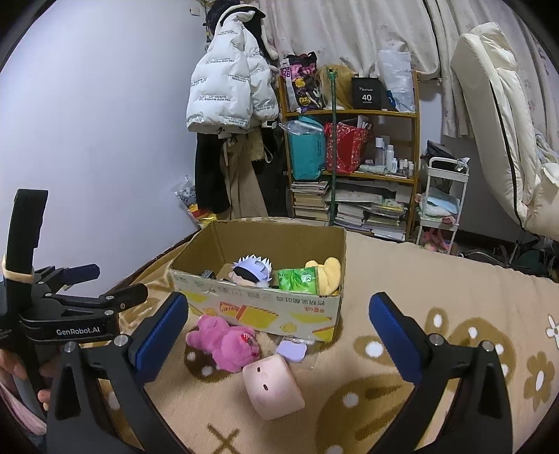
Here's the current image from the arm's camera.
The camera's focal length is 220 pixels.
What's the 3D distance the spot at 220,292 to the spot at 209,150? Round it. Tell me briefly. Roughly 38 in in a straight line.
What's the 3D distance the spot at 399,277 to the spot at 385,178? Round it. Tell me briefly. Roughly 29 in in a straight line.
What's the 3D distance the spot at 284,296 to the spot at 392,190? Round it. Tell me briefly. Roughly 41 in in a straight line.
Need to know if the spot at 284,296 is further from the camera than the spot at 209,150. no
